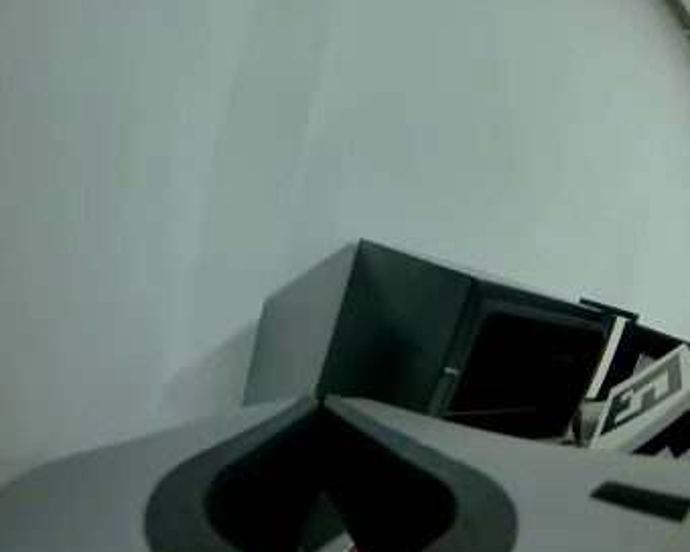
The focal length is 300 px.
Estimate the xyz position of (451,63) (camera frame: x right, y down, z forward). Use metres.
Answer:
(0.259, -0.489, 0.608)

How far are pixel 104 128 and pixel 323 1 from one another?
48.0cm

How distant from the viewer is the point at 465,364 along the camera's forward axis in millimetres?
354

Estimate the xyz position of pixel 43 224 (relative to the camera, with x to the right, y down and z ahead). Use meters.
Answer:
(-0.501, -0.077, 0.371)

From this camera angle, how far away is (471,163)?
684 millimetres

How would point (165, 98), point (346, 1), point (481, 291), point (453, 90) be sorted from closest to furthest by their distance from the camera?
point (481, 291)
point (165, 98)
point (346, 1)
point (453, 90)

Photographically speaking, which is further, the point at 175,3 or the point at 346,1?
the point at 346,1

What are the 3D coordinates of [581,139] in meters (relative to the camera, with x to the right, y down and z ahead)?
(0.734, -0.402, 0.771)

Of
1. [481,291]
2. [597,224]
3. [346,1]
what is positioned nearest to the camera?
[481,291]

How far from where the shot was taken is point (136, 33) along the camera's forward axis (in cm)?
35.3

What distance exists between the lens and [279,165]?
521 mm

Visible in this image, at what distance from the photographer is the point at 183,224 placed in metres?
0.47

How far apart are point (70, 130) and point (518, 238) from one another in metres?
1.02

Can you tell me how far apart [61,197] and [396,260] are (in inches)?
22.35

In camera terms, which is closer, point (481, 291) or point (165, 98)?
point (481, 291)

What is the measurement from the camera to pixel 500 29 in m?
0.62

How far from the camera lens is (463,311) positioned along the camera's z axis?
1.105 ft

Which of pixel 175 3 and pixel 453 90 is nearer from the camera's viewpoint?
pixel 175 3

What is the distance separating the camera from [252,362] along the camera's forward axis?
0.66 meters

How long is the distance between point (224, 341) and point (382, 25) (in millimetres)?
742

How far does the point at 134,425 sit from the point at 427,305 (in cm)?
59.6

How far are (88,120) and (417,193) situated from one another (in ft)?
2.15

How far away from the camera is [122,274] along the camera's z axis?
447 mm
